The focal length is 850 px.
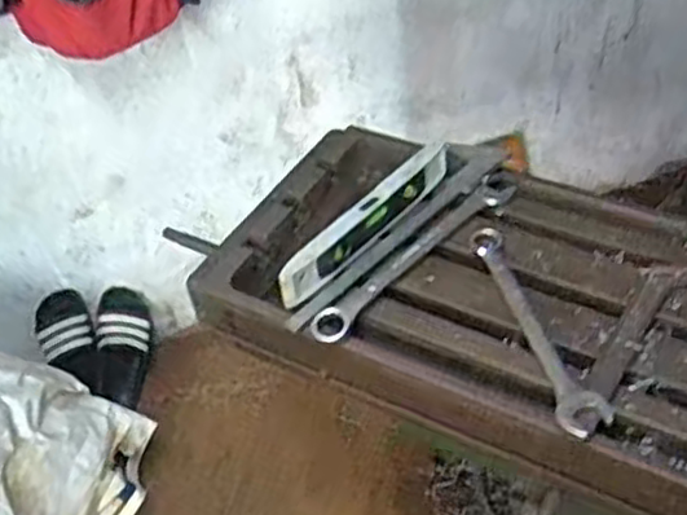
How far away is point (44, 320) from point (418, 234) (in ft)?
4.034

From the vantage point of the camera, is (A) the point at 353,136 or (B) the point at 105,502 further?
(B) the point at 105,502

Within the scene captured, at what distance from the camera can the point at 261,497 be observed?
1.557 metres

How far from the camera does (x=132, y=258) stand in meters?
1.799

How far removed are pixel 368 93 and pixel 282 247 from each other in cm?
105.2

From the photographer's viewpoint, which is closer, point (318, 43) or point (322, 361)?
point (322, 361)

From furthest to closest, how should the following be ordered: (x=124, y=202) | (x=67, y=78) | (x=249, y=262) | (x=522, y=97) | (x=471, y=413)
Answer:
(x=522, y=97) → (x=124, y=202) → (x=67, y=78) → (x=249, y=262) → (x=471, y=413)

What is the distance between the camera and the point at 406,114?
1843 mm

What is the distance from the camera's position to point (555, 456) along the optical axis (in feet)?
2.104

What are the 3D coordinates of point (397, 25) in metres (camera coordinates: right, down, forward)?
(0.108, -0.459, 1.686)

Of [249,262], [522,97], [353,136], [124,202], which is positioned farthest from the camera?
[522,97]

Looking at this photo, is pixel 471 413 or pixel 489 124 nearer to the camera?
pixel 471 413

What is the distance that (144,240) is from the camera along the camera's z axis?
1.785 meters

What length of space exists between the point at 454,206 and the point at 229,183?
1028mm

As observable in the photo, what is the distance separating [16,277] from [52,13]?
2.142 feet

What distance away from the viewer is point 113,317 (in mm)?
1824

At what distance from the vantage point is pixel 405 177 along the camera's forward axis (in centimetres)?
77.7

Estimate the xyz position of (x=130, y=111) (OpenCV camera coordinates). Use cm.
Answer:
(-39.5, -27.0, 158.7)

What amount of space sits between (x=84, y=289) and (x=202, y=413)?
367 millimetres

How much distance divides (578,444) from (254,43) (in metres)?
1.148

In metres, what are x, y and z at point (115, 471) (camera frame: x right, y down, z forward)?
(-0.406, 0.382, 1.528)

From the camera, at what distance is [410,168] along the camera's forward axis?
790 mm

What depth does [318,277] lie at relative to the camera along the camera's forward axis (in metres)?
0.733
